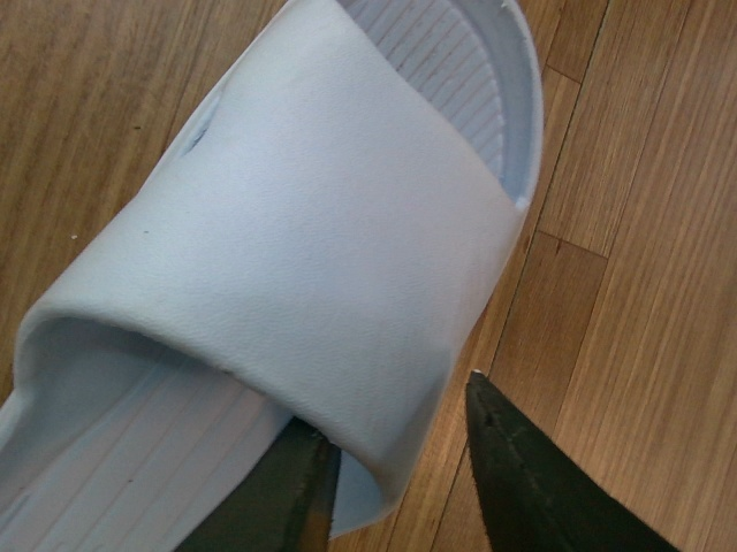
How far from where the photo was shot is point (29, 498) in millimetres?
104

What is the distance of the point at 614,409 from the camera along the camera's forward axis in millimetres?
184

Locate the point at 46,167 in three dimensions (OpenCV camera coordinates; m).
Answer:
(-0.086, -0.030, 0.121)

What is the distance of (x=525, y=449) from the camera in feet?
0.238

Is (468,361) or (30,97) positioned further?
(468,361)

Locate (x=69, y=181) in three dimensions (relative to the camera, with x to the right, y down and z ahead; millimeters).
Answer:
(-81, -27, 122)

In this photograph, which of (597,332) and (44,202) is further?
(597,332)

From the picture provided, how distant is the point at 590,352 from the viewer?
0.581 ft

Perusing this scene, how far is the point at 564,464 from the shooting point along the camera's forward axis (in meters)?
0.070

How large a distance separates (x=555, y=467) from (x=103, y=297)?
0.242 ft

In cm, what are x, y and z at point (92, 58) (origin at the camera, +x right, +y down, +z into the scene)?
(-7.4, -6.0, 12.2)

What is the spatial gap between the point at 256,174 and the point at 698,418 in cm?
21.9

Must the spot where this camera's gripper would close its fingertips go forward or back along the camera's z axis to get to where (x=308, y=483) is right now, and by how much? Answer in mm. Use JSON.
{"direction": "back", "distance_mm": 35}

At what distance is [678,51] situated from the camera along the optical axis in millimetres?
185

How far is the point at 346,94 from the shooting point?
8.8cm

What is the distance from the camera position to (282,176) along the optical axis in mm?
80

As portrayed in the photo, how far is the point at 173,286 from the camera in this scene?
0.070 metres

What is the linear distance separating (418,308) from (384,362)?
1.3 centimetres

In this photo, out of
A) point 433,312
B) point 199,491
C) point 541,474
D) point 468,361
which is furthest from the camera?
point 468,361

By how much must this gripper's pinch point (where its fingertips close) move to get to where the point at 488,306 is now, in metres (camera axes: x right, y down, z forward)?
(0.034, -0.014, 0.059)

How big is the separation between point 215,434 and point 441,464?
0.080 meters

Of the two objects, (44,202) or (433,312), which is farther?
(44,202)

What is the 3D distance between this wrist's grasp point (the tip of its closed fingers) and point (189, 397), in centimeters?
5.9

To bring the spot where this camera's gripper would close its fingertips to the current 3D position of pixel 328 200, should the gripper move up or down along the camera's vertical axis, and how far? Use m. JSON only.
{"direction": "up", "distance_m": 0.037}

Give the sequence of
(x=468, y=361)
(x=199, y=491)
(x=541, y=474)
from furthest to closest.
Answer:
(x=468, y=361) → (x=199, y=491) → (x=541, y=474)
